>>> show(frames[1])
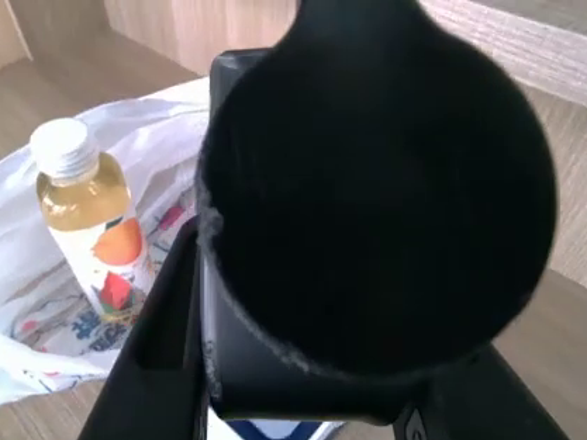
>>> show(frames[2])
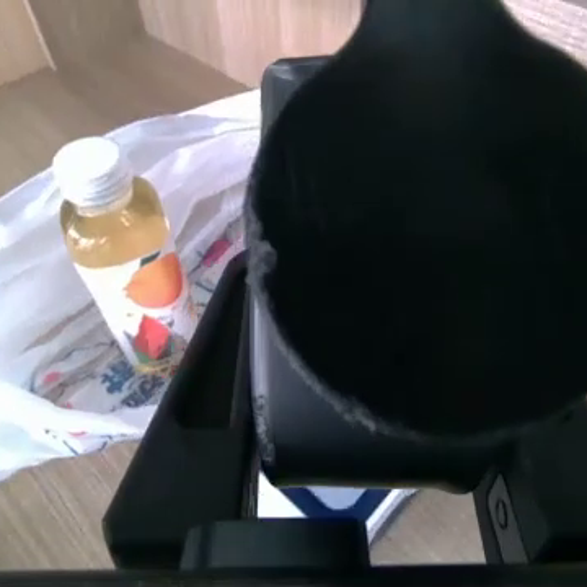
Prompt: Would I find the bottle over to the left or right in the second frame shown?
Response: left

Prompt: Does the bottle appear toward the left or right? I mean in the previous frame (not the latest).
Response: left

